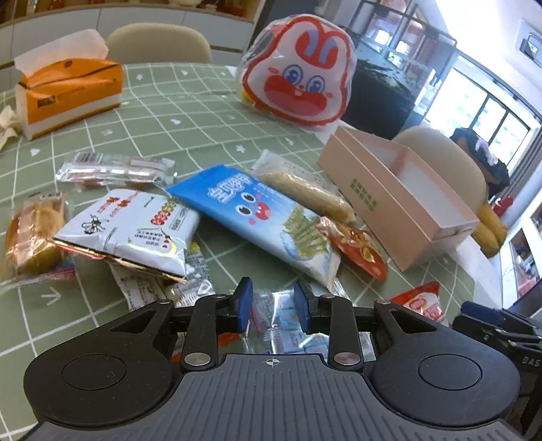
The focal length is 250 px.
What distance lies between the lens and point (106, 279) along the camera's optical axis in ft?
0.463

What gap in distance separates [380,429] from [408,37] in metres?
3.916

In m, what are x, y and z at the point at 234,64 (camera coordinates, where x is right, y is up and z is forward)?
(-0.215, 0.933, 1.269)

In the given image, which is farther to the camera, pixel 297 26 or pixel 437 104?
pixel 437 104

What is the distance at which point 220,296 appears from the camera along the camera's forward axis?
0.332 feet

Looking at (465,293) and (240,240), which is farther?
(465,293)

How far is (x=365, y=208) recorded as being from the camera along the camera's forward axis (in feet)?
0.965

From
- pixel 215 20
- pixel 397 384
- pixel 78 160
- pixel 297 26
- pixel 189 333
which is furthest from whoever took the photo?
pixel 215 20

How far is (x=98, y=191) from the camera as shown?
18.8cm

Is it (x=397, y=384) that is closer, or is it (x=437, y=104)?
(x=397, y=384)

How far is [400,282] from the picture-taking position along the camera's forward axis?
238 millimetres

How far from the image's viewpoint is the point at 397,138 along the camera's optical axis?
0.764 meters

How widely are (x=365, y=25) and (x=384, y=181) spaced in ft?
8.964

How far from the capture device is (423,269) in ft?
0.883

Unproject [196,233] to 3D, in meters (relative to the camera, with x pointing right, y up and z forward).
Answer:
(-0.060, -0.007, 0.197)

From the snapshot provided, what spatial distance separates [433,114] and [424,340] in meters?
4.637

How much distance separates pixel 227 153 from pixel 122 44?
638 mm

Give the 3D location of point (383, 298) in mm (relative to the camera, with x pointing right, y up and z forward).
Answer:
(105, -69, 215)

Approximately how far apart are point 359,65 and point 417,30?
5.642 feet

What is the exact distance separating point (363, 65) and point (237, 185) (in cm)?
230.2

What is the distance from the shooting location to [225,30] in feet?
3.460

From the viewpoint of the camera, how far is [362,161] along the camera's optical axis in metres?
0.292

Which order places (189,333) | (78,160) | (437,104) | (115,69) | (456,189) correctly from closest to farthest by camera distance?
(189,333) → (78,160) → (115,69) → (456,189) → (437,104)
